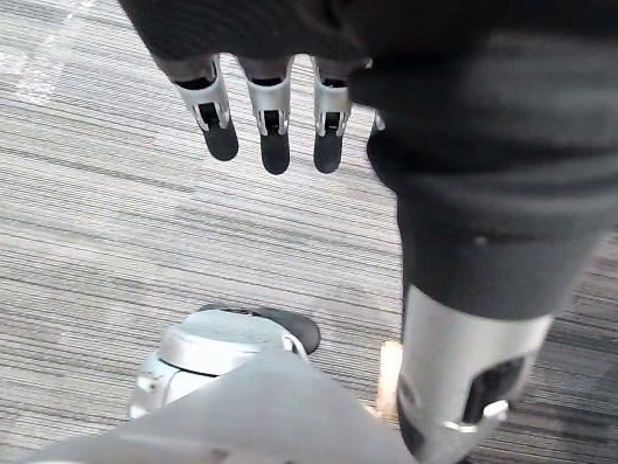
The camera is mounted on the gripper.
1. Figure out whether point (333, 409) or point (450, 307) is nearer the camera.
point (450, 307)
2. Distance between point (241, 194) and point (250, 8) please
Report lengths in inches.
20.0 inches
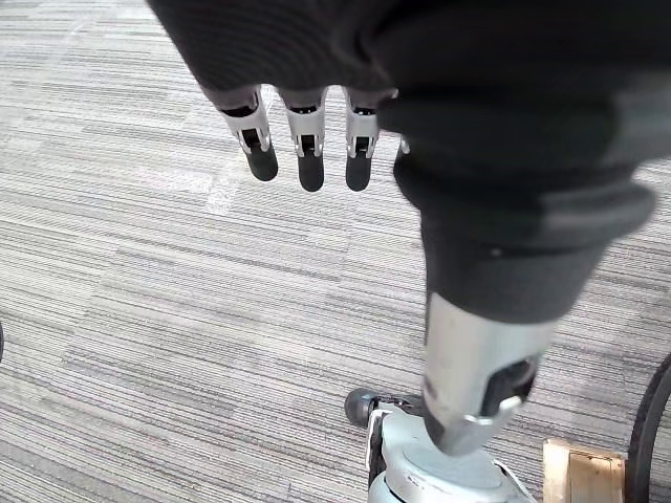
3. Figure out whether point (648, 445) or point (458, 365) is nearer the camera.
point (458, 365)
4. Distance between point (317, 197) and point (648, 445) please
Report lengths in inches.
25.4 inches
